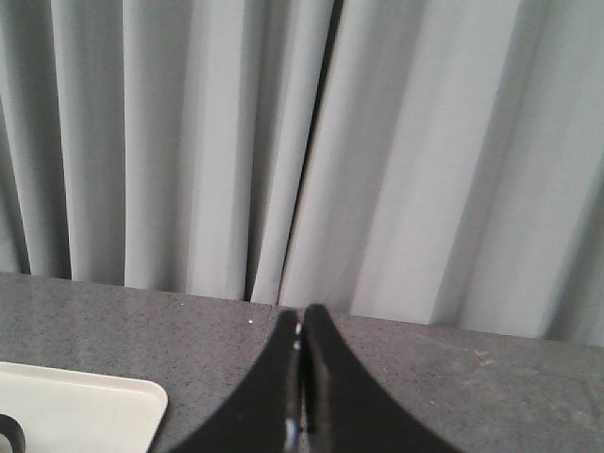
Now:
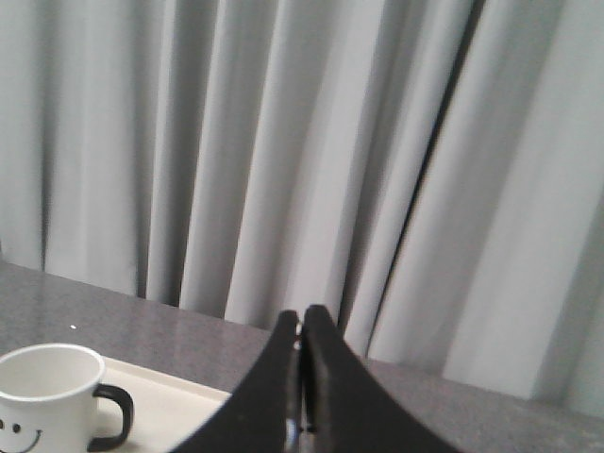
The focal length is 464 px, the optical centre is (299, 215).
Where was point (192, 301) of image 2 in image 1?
[85, 270]
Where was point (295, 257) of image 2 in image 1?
[195, 215]
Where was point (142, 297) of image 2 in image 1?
[27, 273]
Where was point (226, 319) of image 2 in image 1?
[127, 286]
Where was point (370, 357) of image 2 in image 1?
[281, 303]
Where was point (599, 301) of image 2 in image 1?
[489, 230]
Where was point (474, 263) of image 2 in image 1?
[375, 204]
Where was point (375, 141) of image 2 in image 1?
[267, 84]
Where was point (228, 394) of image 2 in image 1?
[133, 378]
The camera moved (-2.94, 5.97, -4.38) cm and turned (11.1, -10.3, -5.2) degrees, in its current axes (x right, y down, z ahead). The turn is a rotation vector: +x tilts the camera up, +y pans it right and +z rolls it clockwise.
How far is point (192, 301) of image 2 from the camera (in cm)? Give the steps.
In image 1: (85, 270)
Lens distortion: small
Without the rotation = (85, 270) rotated by (-11.1, 10.3, 5.2) degrees = (166, 342)
Shift in y = 342 - 301 = 41 px
Pixels from centre = 342 - 215 = 127 px
Depth = (focal length * move down - pixels from centre * move ahead) / shift = (464 * 5.97 - 127 * (-4.38)) / 41 = (2770.08 - (-556.26)) / 41 = 3326.34 / 41 = 81.1 cm
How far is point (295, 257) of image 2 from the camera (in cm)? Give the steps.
In image 1: (195, 215)
Lens distortion: small
Without the rotation = (195, 215) rotated by (-11.1, 10.3, 5.2) degrees = (276, 299)
Shift in y = 299 - 257 = 42 px
Pixels from centre = 299 - 215 = 84 px
Depth = (focal length * move down - pixels from centre * move ahead) / shift = (464 * 5.97 - 84 * (-4.38)) / 42 = (2770.08 - (-367.92)) / 42 = 3138 / 42 = 74.7 cm
